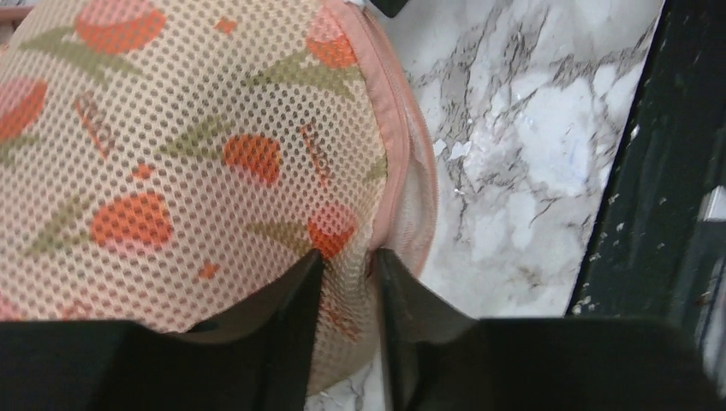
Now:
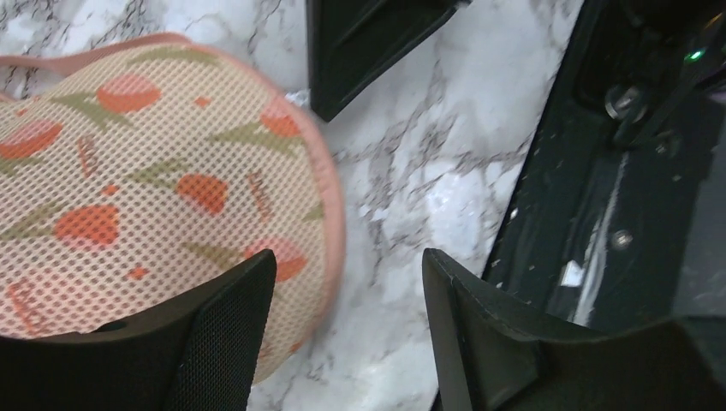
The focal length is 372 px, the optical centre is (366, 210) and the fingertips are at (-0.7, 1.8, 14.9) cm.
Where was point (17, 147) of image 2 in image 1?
[2, 123]
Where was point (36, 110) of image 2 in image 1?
[7, 64]
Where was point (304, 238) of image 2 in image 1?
[363, 203]
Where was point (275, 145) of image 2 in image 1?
[327, 83]
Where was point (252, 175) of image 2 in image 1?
[304, 127]
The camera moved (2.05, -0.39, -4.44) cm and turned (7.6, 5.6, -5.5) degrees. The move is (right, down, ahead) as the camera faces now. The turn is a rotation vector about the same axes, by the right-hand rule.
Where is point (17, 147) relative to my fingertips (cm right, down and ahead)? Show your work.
Match in image 1: (2, 123)
Lens distortion: small
With the camera's turn undone = (2, 123) rotated by (-7.6, -5.6, 5.5) degrees = (-55, 129)
Parallax in x = -55 - 17 = -72 px
Pixels from centre = -55 - 366 = -421 px
Depth = (focal length · move right - pixels from centre · move ahead) / parallax = (372 · 2.05 - (-421) · (-4.44)) / (-72) = (762.6 - 1869.24) / (-72) = -1106.64 / (-72) = 15.4 cm
Right of the camera ≈ -14.6 cm
Down from the camera ≈ -2.6 cm
Offset = (right, down, depth) - fingertips = (-14.6, -2.6, 15.4) - (-0.7, 1.8, 14.9) = (-13.9, -4.4, 0.5) cm
Between the fingers? no
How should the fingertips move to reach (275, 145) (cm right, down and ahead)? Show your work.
Match in image 1: (327, 83)
Lens distortion: small
With the camera's turn undone = (327, 83) rotated by (-7.6, -5.6, 5.5) degrees = (302, 130)
Parallax in x = 302 - 275 = 27 px
Pixels from centre = 302 - 366 = -64 px
Depth = (focal length · move right - pixels from centre · move ahead) / parallax = (372 · 2.05 - (-64) · (-4.44)) / 27 = (762.6 - 284.16) / 27 = 478.44 / 27 = 17.7 cm
Right of the camera = (x - centre x) · depth / focal length = (275 - 366) · 17.7 / 372 = -4.3 cm
Down from the camera = (y - centre y) · depth / focal length = (145 - 210) · 17.7 / 372 = -3.1 cm
Offset = (right, down, depth) - fingertips = (-4.3, -3.1, 17.7) - (-0.7, 1.8, 14.9) = (-3.6, -4.9, 2.8) cm
Between the fingers? no
